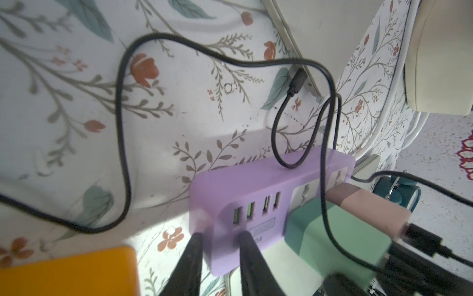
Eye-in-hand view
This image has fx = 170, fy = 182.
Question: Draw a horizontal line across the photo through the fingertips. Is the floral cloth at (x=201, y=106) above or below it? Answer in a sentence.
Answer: The floral cloth at (x=201, y=106) appears above the fingertips in the photo.

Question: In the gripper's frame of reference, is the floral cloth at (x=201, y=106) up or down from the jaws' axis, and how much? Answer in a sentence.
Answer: According to the wrist camera, the floral cloth at (x=201, y=106) sits relative to the claw's center line at 6.6 centimetres up.

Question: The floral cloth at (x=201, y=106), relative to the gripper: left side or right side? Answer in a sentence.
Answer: The lateral correction needed for the floral cloth at (x=201, y=106) is to the left.

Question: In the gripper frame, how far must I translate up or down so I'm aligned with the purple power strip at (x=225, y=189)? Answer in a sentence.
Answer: Aligning the fingers with the purple power strip at (x=225, y=189), as seen in the wrist camera, takes a vertical move of 2.8 centimetres up.

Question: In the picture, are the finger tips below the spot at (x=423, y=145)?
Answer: Yes.

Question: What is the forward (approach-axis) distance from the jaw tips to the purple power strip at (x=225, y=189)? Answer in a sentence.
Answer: Depth-wise, along the approach, the purple power strip at (x=225, y=189) lies in front of the fingers by 0.8 centimetres.

